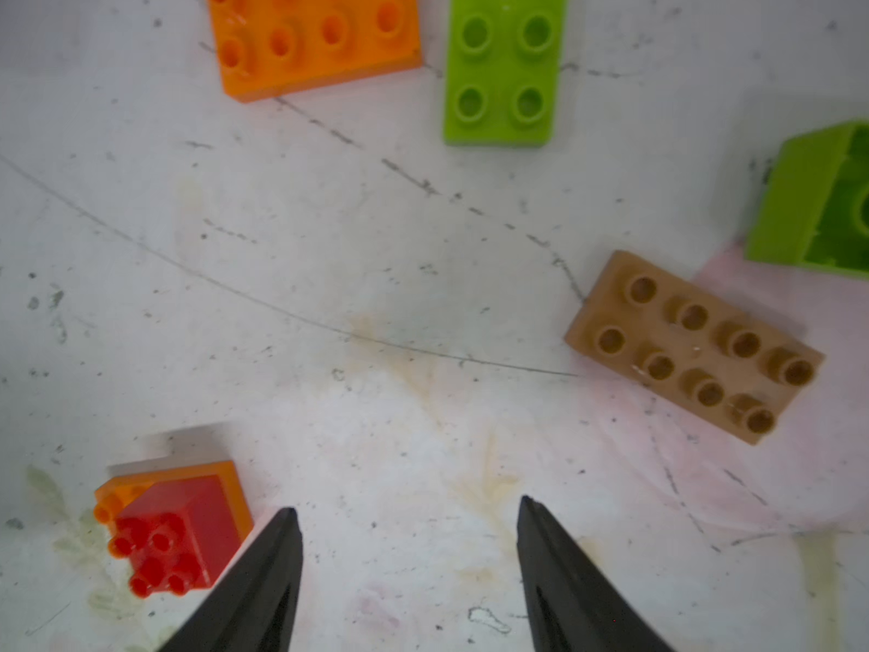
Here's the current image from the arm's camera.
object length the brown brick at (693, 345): 67mm
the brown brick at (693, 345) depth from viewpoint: 112mm
